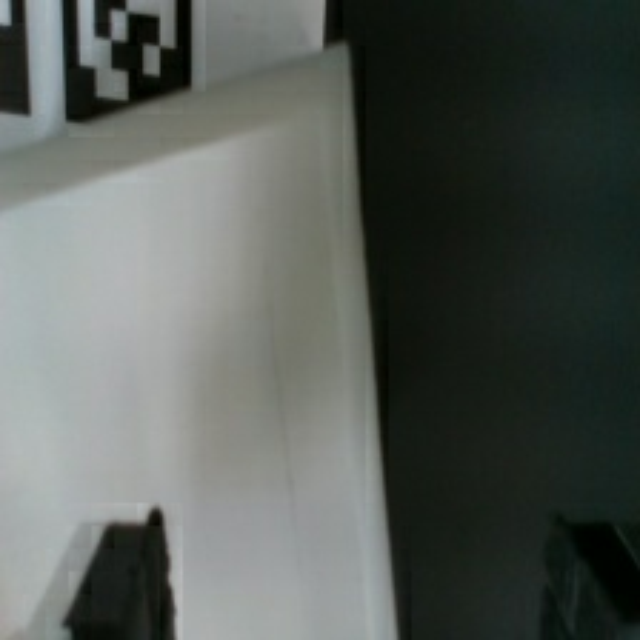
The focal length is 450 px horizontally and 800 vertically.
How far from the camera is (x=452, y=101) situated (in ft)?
0.588

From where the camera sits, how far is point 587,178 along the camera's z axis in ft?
0.608

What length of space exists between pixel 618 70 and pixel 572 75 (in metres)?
0.019

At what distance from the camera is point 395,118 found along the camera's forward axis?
7.04 inches

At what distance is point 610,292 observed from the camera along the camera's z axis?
192 mm

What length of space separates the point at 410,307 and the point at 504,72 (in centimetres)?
6.4

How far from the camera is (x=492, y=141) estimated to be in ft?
0.598

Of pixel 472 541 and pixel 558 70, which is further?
pixel 472 541

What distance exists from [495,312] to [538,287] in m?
0.019

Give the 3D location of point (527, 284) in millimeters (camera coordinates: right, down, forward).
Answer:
(85, -7, 191)

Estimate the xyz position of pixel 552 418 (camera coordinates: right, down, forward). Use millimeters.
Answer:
(101, 26, 201)

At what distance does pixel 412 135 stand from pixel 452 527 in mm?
101

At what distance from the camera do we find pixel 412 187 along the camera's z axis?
183mm

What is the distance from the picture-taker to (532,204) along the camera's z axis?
18.6 centimetres

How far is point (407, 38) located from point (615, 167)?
0.300 feet

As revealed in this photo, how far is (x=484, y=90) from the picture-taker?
0.179 meters

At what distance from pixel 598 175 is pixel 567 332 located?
0.038m

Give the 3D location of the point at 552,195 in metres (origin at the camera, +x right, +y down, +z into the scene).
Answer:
(0.094, -0.028, 0.186)

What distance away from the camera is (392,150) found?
180 mm
